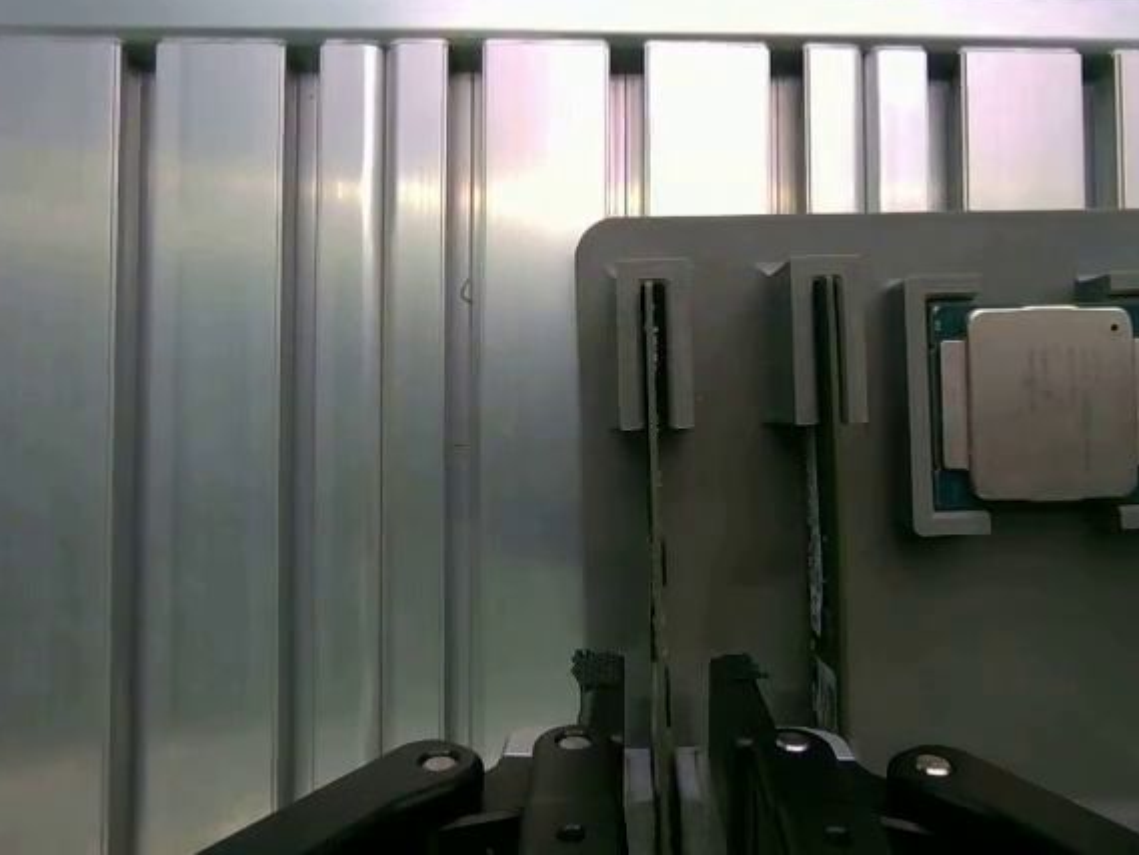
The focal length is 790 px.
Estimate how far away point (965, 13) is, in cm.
19.8
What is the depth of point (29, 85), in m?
0.189
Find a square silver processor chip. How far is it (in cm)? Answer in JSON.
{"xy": [1051, 369], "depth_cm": 17.3}
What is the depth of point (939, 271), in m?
0.187
